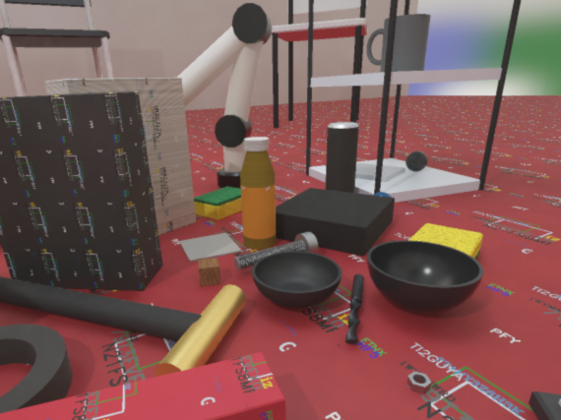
Compare the depth of the spot at pixel (21, 362) and the box @ (336, 218). Which is farther?
Answer:
box @ (336, 218)
Relative to the spot at pixel (12, 329), how far back does the bolt @ (300, 244) sit? Use centimeters. Leave out the unit.
Answer:
16.9
What's the range from the camera to the spot at pixel (433, 164)? Use centimeters. Leave out the unit.
Answer:
96.2
the camera and the spot at pixel (464, 72) more than 80 centimetres apart?
Answer:
nope
So is the spot at pixel (253, 232) further from the camera than 19 centimetres, would you say?
Answer:
yep
Has the spot at pixel (326, 302) got more than 80 centimetres of space between it and the camera?
Answer:
nope
What distance is there between the box @ (336, 218) and the bolt @ (300, 244)? Use centimeters. Leave out the unit.
Answer:
6.3
